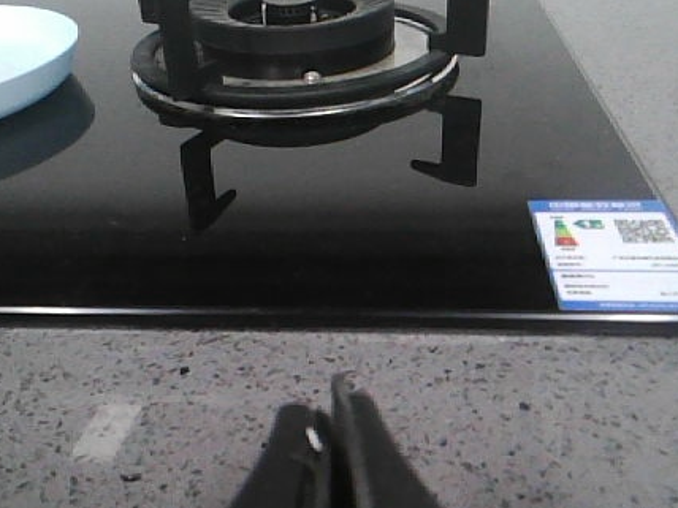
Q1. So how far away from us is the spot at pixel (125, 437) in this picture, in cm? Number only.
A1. 19.8

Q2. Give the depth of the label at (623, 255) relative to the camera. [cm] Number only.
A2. 25.0

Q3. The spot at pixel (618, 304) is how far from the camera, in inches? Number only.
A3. 9.0

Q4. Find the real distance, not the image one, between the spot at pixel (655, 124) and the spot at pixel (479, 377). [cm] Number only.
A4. 20.1

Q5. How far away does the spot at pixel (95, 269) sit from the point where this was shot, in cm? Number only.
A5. 25.6

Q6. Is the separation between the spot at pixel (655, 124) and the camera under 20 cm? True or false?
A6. false

